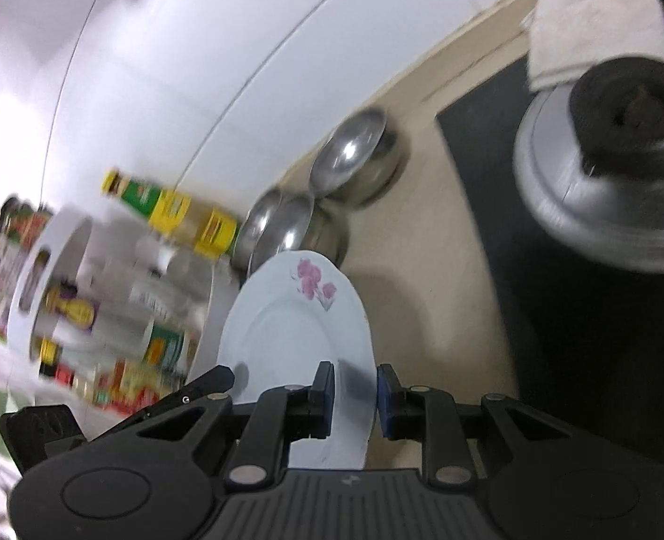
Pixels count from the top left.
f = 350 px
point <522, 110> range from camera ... 239 millimeters.
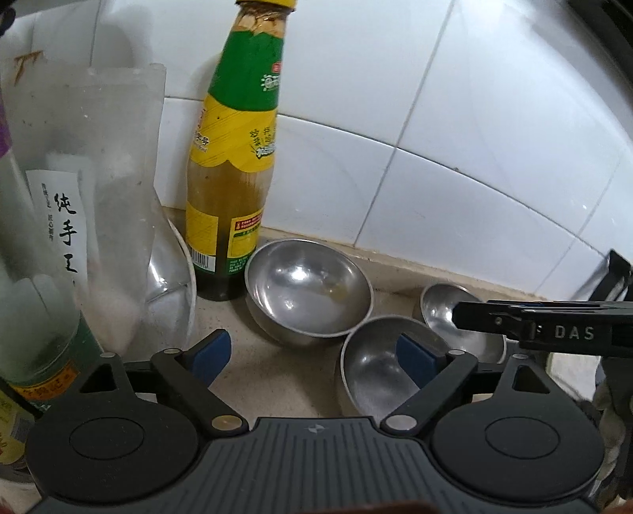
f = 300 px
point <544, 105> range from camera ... 207 millimeters.
